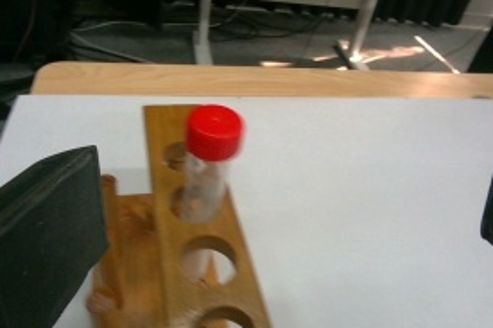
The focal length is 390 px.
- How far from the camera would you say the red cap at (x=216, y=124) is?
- Looks like 13.6cm.
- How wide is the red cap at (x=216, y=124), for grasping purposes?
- About 1.9cm.
